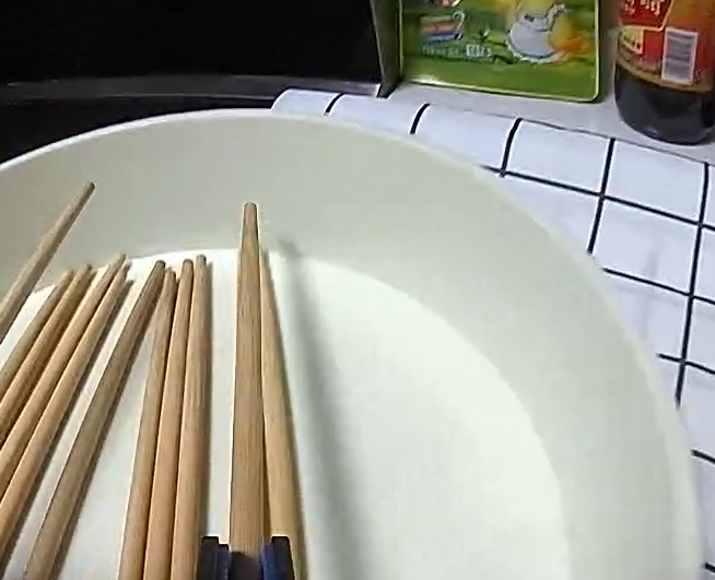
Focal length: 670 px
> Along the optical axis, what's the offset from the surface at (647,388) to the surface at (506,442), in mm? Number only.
59
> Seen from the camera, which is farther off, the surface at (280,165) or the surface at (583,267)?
surface at (280,165)
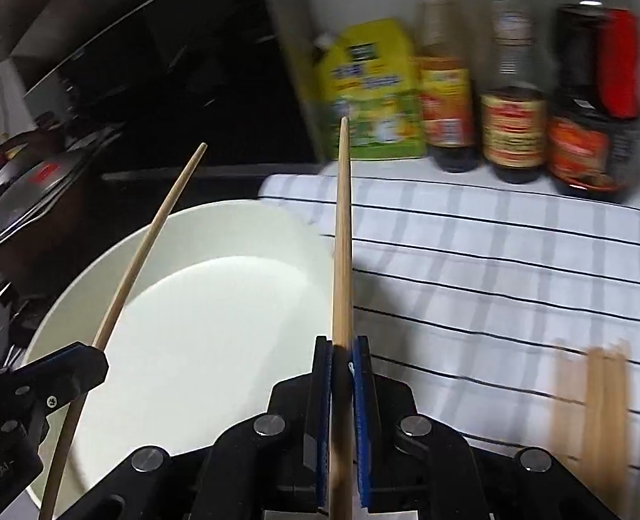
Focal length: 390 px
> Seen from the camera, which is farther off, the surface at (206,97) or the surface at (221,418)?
surface at (206,97)
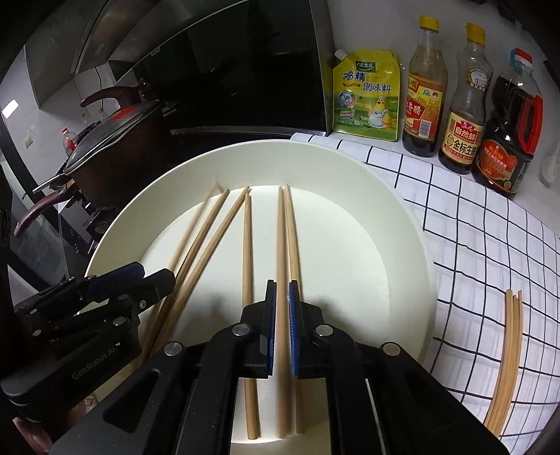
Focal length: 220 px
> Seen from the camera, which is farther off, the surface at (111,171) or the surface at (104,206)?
surface at (104,206)
